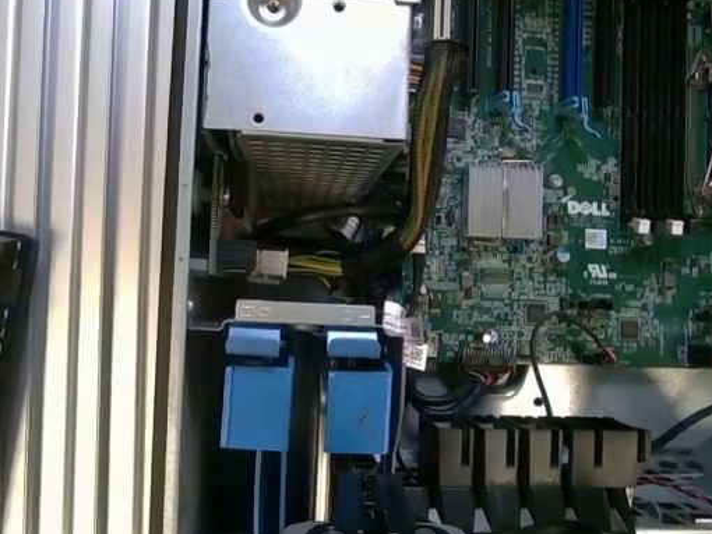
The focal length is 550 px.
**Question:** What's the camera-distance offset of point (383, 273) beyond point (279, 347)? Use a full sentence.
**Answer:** The depth of point (383, 273) exceeds that of point (279, 347) by 8.3 centimetres.

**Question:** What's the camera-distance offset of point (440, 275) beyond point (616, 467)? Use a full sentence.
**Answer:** The depth of point (440, 275) exceeds that of point (616, 467) by 7.0 centimetres.

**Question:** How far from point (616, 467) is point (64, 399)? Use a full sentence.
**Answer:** Measured in 3D, the distance from point (64, 399) to point (616, 467) is 29.3 centimetres.

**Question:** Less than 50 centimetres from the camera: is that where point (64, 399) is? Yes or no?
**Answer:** yes

